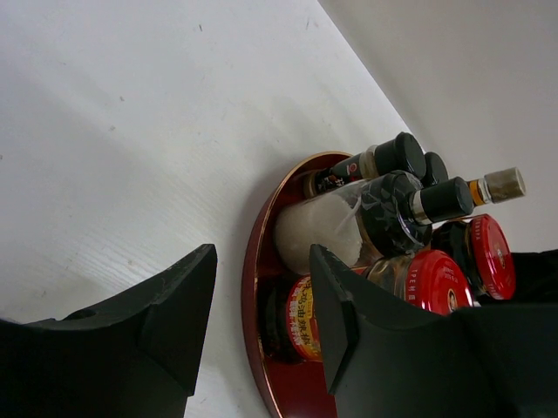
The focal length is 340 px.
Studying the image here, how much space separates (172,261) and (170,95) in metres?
0.13

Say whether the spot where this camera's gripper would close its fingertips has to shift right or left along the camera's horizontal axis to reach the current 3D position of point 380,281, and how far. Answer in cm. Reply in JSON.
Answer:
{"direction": "right", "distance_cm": 6.1}

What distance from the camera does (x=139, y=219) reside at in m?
0.21

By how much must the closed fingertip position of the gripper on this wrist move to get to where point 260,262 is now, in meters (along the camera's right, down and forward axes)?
(-0.005, 0.022, 0.118)

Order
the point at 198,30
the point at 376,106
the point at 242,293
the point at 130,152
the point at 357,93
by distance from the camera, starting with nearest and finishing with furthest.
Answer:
the point at 130,152, the point at 242,293, the point at 198,30, the point at 357,93, the point at 376,106

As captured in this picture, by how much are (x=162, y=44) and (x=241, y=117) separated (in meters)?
0.08

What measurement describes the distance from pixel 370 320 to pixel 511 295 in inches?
10.10

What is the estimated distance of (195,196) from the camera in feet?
0.82

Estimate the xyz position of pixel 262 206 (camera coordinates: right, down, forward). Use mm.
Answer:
(-8, -6, 286)

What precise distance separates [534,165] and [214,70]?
56.3 cm

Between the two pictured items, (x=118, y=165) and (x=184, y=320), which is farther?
(x=118, y=165)

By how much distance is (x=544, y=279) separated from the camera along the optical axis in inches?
10.44

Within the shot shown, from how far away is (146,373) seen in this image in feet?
0.23

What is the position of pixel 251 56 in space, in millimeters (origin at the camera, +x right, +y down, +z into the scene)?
(-21, -155, 332)

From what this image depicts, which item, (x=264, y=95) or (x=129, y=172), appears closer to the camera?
(x=129, y=172)

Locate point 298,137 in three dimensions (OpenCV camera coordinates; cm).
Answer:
(2.7, -7.9, 35.2)

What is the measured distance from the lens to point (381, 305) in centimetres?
8.0

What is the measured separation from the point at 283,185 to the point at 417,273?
0.14 m

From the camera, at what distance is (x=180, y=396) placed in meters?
0.10

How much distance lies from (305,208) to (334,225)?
0.105 feet

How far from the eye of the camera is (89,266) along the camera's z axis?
0.621 feet

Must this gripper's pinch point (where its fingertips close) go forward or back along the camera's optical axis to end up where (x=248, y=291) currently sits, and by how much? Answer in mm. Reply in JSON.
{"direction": "forward", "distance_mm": 91}

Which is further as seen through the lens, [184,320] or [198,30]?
[198,30]

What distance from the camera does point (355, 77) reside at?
0.47 metres

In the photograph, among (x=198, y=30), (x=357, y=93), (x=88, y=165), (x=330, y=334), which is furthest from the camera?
(x=357, y=93)

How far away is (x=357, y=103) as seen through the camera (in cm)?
46.3

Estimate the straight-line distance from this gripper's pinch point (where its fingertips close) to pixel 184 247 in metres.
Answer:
0.10
